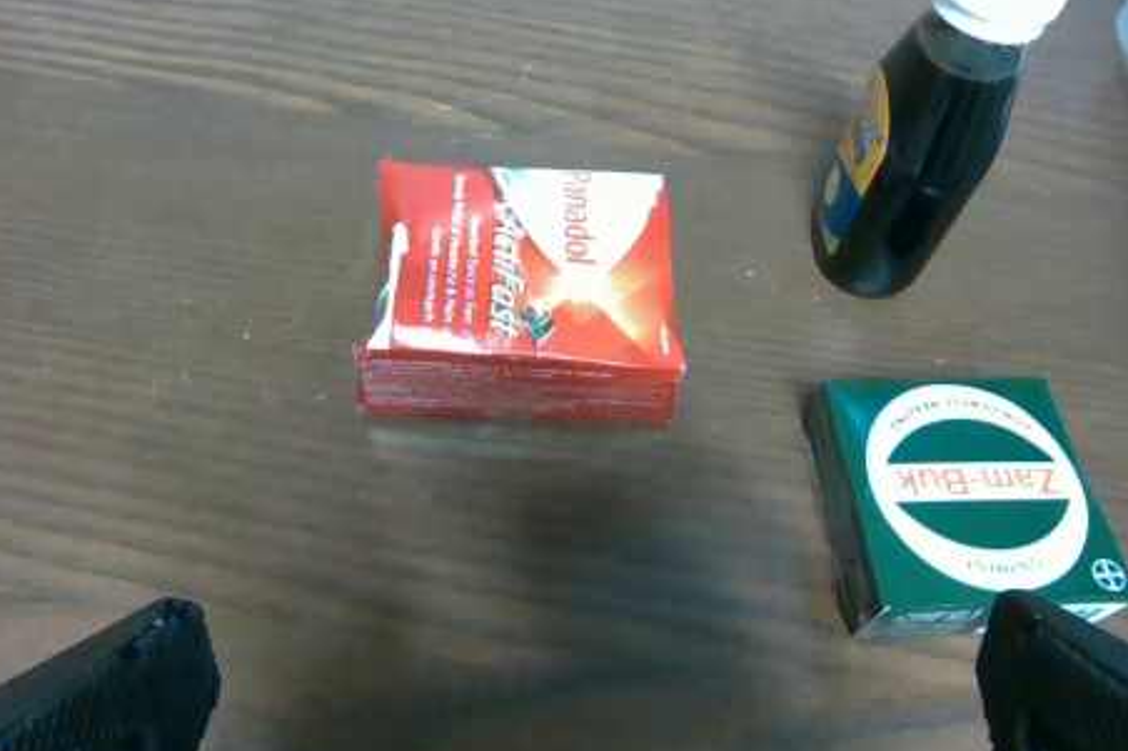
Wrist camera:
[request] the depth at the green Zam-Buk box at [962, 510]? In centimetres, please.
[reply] 19.8 centimetres
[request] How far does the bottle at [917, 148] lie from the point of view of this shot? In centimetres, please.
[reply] 22.1 centimetres
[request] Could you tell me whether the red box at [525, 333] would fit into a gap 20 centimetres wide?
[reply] Yes
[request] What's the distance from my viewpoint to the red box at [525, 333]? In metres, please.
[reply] 0.209 metres
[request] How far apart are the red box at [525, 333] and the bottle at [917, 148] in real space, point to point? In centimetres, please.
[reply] 11.9 centimetres
